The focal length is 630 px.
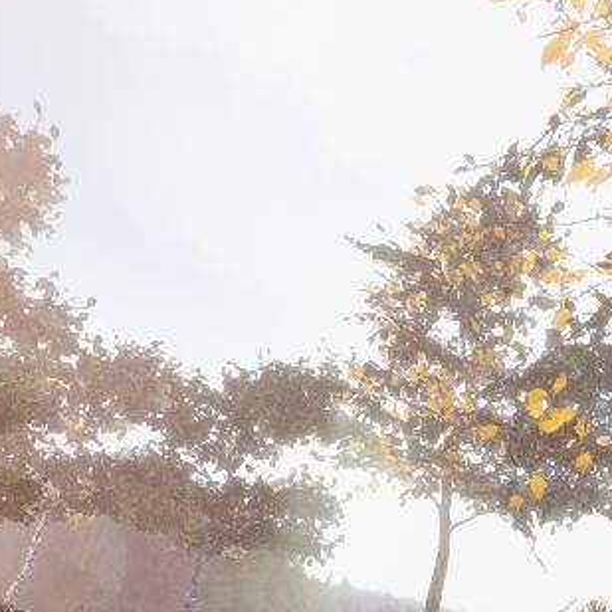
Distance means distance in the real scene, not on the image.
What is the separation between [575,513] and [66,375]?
3655 cm

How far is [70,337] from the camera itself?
4085 centimetres

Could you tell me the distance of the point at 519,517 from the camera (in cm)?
2004

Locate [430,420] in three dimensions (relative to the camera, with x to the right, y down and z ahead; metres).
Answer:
(7.00, 6.59, 34.34)

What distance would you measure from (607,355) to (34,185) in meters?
36.0

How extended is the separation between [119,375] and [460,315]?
2552 centimetres

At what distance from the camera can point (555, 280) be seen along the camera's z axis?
19857 mm

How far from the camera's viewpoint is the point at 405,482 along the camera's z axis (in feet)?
132

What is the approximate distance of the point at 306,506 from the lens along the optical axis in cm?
4122

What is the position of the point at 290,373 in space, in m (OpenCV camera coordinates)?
(-0.99, 4.98, 43.67)

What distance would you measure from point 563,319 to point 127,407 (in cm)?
3542

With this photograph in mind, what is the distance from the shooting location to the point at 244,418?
3967cm

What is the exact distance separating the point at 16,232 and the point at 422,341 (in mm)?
25276

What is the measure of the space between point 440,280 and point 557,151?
90.2 ft

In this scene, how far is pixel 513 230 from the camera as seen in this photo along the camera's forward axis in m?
41.9

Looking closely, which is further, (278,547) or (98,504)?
(98,504)

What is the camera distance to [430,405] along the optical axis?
38.6 m

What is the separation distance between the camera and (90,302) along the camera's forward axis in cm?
4078

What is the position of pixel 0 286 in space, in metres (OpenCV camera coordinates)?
(-16.19, -0.71, 35.13)
